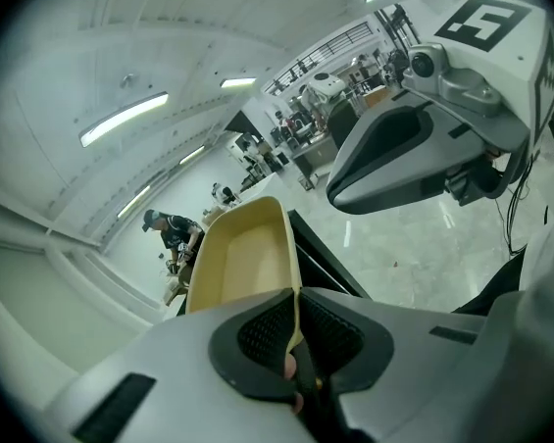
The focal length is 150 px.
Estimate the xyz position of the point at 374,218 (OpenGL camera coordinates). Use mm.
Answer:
(987, 32, -1331)

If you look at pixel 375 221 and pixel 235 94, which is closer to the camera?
pixel 375 221

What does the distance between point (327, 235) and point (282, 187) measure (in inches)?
71.63

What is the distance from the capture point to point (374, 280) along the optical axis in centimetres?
96.0

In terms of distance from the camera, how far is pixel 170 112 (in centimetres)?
203.4

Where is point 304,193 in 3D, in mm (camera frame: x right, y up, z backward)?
(525, 542, -2797)

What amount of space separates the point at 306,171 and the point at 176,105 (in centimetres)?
267.2

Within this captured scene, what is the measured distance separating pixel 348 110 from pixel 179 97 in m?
2.674

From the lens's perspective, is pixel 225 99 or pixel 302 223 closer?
pixel 302 223

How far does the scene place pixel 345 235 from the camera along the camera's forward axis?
1458 mm

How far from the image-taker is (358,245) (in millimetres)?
1272

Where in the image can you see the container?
[236, 259]

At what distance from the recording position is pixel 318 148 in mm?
2229

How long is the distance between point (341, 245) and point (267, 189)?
1.845 meters

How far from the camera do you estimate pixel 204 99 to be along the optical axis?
251.0 centimetres

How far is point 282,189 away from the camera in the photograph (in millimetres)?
3141

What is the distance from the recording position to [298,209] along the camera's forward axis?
8.267 feet
